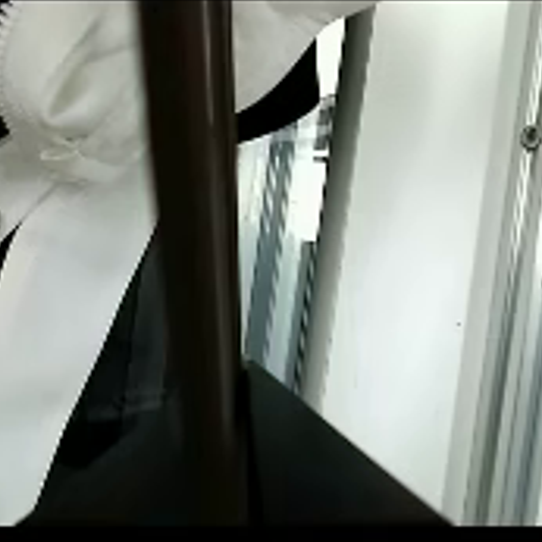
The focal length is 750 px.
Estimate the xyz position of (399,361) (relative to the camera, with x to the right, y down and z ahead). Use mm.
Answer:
(48, 34, 287)

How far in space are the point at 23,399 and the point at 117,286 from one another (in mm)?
44

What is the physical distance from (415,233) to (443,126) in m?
0.042

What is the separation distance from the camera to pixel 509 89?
0.301 meters

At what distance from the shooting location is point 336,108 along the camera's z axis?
26.7 cm

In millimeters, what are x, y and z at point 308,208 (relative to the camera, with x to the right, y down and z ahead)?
(13, -22, 265)

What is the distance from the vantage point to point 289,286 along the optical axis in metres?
0.265

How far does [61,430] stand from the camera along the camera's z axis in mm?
227

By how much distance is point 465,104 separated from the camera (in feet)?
0.959

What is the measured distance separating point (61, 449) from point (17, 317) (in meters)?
0.047

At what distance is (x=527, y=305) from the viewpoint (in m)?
0.304

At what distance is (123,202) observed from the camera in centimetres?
23.0

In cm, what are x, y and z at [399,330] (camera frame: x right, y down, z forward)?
(4.8, 2.2, 28.6)

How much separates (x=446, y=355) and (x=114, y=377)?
131 millimetres

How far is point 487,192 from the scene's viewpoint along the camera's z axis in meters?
0.300

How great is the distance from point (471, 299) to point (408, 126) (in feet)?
0.237

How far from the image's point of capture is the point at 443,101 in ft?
0.944

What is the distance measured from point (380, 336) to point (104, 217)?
11.4 cm
